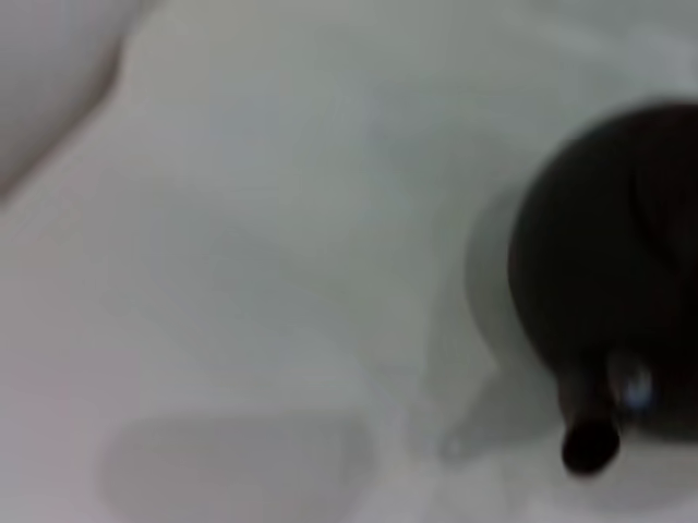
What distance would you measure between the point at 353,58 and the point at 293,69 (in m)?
0.031

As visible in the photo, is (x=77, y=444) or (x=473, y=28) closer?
(x=77, y=444)

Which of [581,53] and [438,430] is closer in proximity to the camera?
[438,430]

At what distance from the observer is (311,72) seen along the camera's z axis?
336mm

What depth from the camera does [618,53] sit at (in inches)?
13.06

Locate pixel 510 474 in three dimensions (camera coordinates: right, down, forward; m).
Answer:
(0.061, 0.076, 0.241)

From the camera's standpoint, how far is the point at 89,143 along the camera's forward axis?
12.87 inches

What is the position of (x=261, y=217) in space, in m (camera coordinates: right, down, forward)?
(-0.036, -0.021, 0.296)

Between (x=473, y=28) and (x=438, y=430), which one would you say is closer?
(x=438, y=430)

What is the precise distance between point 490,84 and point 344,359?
157mm

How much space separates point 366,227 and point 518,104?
101 mm

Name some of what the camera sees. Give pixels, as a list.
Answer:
- teapot (611,295)

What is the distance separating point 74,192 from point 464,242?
181 mm

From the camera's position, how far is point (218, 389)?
26.6 centimetres

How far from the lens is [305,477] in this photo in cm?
24.9

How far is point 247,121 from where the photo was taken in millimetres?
323

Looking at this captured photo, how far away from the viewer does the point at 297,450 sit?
0.832 feet

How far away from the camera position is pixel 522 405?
25.1cm
